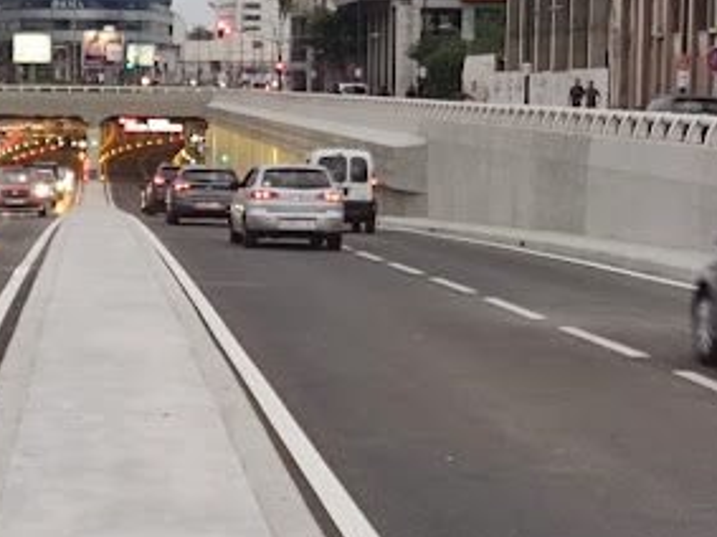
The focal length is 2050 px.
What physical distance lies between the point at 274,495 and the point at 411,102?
2444 inches

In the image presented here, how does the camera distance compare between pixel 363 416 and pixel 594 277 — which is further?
pixel 594 277

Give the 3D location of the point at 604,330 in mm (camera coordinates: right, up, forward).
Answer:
(2394, -609, 20258)

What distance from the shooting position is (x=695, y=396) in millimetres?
15050

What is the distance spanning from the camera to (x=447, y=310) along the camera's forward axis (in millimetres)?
22379

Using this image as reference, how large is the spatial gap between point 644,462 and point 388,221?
157 feet

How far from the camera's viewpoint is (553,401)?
14444 millimetres

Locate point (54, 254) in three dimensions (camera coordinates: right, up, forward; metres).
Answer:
(-4.24, 0.20, 28.43)

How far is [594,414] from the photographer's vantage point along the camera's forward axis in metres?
13.9

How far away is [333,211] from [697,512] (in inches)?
1040

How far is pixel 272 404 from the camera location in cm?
1380

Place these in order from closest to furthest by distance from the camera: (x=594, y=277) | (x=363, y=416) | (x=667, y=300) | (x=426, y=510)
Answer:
1. (x=426, y=510)
2. (x=363, y=416)
3. (x=667, y=300)
4. (x=594, y=277)

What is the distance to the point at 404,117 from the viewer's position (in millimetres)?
66426

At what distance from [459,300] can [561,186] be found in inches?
812

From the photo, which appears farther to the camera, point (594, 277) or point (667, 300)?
point (594, 277)

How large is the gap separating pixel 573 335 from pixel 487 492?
908 centimetres

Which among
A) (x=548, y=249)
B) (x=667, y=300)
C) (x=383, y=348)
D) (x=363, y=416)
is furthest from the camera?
(x=548, y=249)

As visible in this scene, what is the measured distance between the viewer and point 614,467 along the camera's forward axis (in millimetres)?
11585

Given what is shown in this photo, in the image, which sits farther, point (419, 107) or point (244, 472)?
point (419, 107)

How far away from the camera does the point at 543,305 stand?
23.5 meters

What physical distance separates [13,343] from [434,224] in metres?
37.1

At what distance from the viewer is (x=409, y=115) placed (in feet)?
216

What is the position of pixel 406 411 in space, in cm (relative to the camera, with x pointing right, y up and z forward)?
(32, -96, 1372)
